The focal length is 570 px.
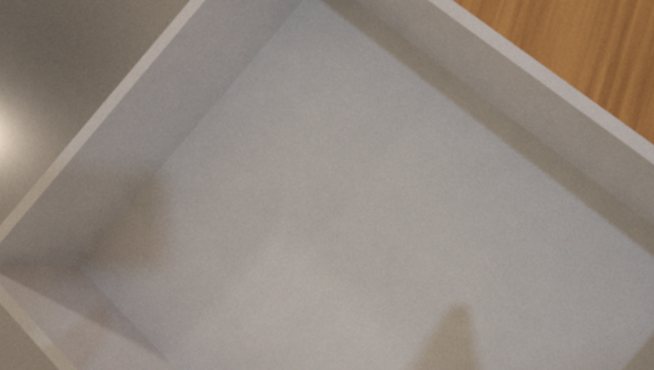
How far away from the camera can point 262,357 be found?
0.733 feet

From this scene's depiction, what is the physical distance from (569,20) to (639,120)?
1.87 inches

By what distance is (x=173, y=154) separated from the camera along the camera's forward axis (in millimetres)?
245

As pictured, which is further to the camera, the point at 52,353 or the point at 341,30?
the point at 341,30

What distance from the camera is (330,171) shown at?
0.750 feet

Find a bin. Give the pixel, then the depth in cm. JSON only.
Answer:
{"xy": [368, 226], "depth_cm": 22.2}

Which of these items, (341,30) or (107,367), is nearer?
(107,367)

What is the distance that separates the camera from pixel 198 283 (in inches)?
9.20

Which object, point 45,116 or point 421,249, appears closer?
point 421,249

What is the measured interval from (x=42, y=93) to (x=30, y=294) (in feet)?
0.350

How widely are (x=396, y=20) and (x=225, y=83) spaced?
0.075m

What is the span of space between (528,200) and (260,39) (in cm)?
12.5

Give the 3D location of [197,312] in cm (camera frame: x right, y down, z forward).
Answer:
(-5.2, 5.2, 23.2)

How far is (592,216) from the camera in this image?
0.672 ft

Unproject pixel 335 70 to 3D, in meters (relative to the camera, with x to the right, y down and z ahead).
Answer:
(0.004, -0.047, 0.235)

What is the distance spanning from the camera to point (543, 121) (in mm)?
194

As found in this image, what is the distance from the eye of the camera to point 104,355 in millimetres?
202

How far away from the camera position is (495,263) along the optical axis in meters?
0.210
